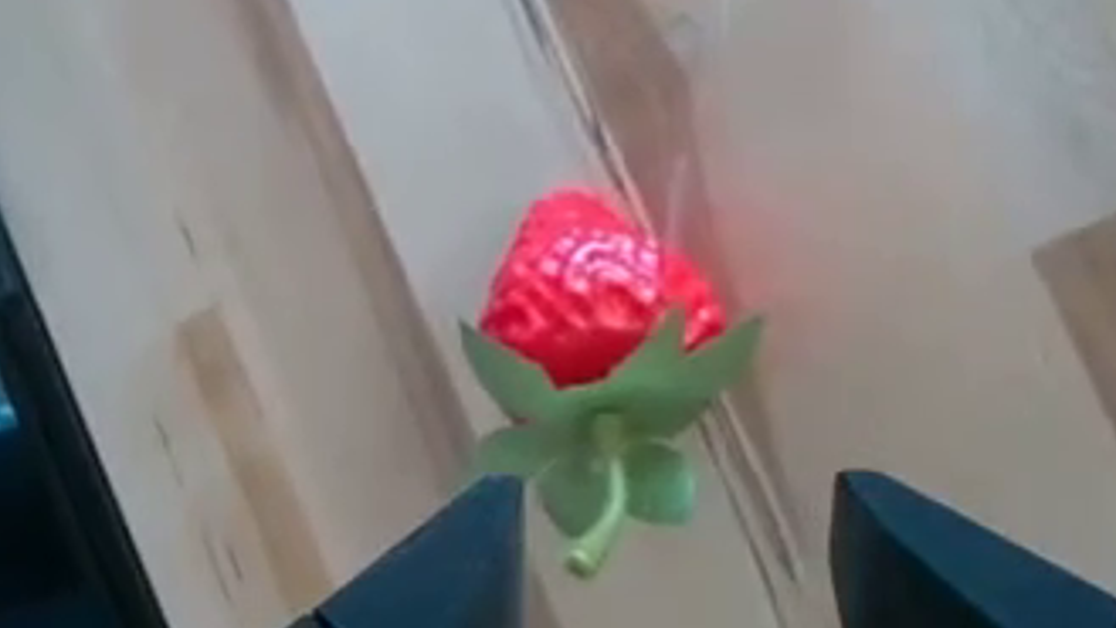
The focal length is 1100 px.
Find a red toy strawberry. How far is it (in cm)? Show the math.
Position in the image: (585, 297)
Edge pixels: (478, 326), (680, 431)
Size in pixels = √((680 − 478)² + (431 − 326)²) = 228 px
True size ≈ 2.9 cm
Depth = focal length × true size / size in pixels = 1100 × 2.9 / 228 = 14.0 cm
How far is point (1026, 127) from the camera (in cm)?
12.6
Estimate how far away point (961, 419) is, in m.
0.135
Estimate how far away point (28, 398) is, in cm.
23.0
